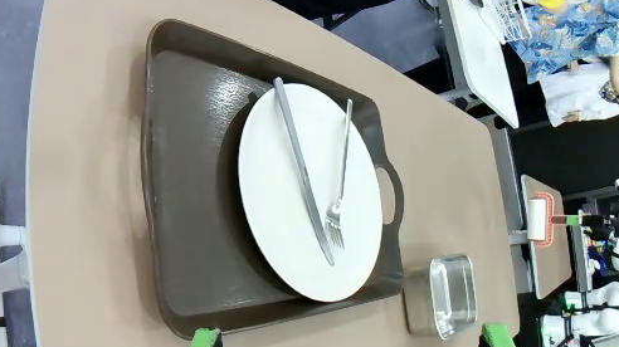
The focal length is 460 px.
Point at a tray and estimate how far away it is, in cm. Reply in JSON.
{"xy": [215, 280], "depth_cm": 40.8}
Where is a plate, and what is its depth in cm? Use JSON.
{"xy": [274, 208], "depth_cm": 46.7}
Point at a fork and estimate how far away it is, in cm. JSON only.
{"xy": [334, 214], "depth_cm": 55.2}
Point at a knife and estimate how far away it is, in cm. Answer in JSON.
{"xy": [308, 195], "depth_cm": 51.1}
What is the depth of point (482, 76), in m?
1.36
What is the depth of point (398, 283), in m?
0.64
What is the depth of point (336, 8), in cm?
114.8
